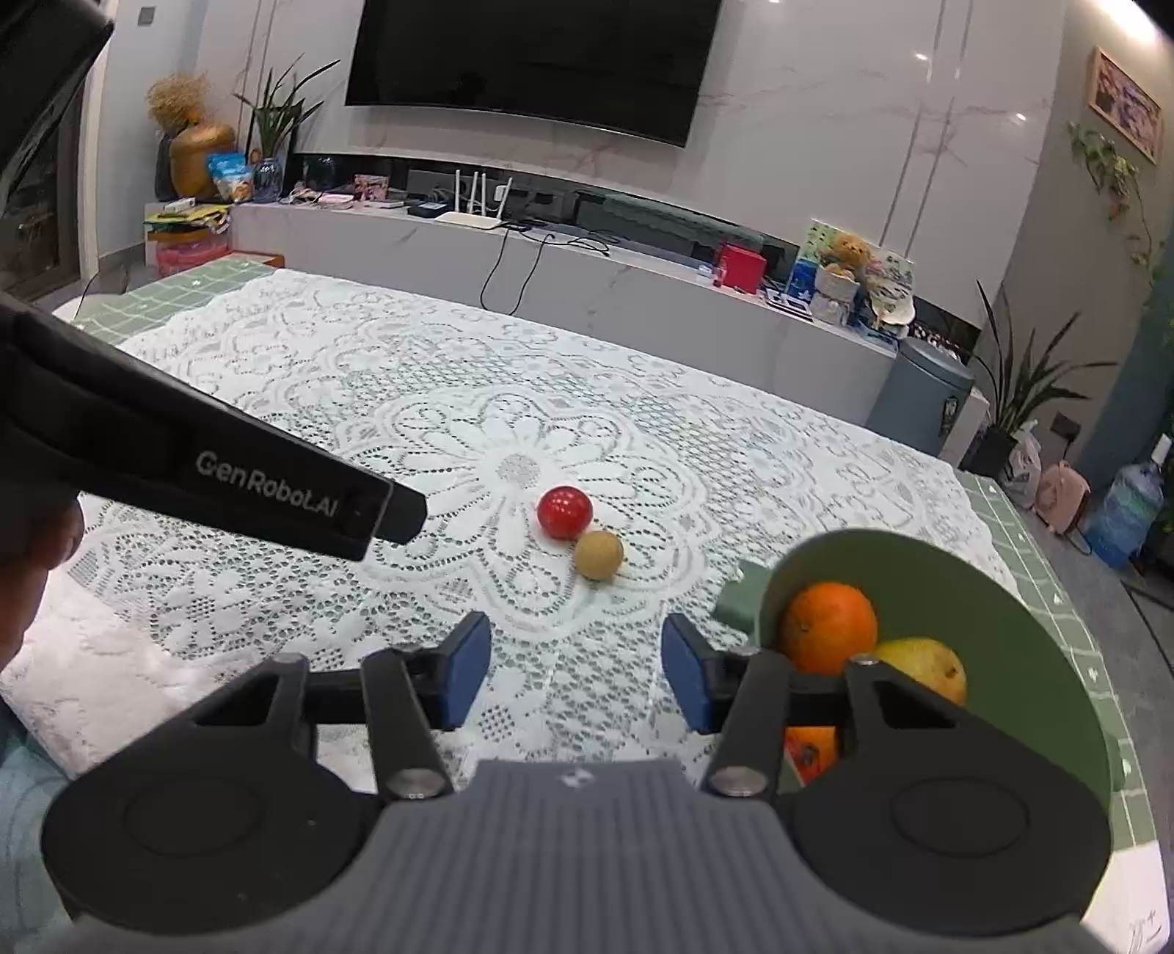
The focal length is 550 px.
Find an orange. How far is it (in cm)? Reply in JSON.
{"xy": [829, 624], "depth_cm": 20.3}
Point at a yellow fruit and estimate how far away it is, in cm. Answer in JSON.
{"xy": [927, 660], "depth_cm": 19.1}
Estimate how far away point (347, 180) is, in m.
1.79
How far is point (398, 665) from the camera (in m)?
0.09
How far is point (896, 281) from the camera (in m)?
1.48
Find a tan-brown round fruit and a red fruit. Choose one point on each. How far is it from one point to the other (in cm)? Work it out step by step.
Tan-brown round fruit: pixel (596, 551), depth ~ 28.3 cm
Red fruit: pixel (564, 508), depth ~ 30.3 cm
Difference in the image plane ~ 2.8 cm
Depth difference = 30.3 - 28.3 = 2.0 cm
Distance = sqrt(difference in the image plane**2 + depth difference**2) = sqrt(2.8**2 + 2.0**2) = 3.4 cm
